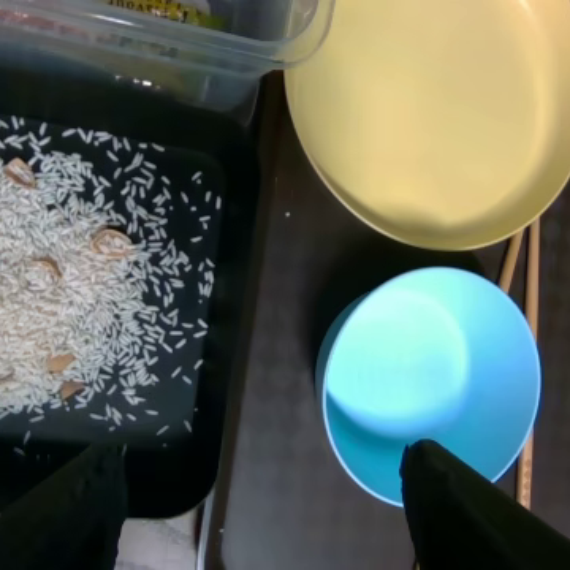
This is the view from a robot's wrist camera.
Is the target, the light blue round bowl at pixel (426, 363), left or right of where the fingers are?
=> Right.
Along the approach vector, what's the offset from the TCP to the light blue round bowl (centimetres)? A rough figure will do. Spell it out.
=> Eighteen centimetres.
